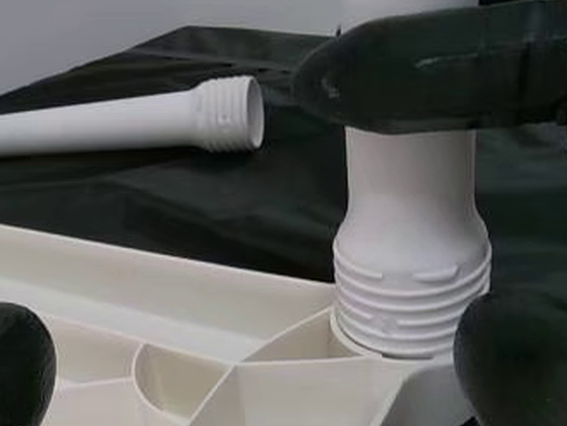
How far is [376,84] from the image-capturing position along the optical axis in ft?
0.575

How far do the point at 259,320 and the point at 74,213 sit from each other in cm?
20.0

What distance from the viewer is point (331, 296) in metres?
0.246

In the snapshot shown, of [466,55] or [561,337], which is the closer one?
[561,337]

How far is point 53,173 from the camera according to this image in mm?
464

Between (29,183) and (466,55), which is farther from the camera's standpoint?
(29,183)

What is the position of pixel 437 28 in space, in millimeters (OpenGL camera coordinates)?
(35, 42, -170)

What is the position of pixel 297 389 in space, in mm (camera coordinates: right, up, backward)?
(4, -55, -212)

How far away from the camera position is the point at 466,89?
0.561 feet

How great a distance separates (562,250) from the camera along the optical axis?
33.4 cm

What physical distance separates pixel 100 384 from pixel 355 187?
0.105 meters

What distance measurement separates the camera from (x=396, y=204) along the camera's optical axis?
0.716 feet

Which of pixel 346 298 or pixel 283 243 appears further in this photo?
pixel 283 243

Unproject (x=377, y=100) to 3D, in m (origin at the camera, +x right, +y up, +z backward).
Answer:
(0.023, 0.027, -0.177)

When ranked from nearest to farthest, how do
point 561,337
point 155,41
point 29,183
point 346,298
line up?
point 561,337
point 346,298
point 29,183
point 155,41

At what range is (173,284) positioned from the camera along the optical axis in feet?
0.920

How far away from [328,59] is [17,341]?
117mm

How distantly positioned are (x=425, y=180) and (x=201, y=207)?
206 millimetres

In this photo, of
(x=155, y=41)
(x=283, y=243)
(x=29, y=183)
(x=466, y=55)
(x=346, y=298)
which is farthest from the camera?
(x=155, y=41)

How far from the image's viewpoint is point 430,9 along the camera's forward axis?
18.8 cm

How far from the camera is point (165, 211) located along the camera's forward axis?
15.78 inches

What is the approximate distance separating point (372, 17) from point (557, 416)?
0.439 feet

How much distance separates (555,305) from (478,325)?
0.045 feet
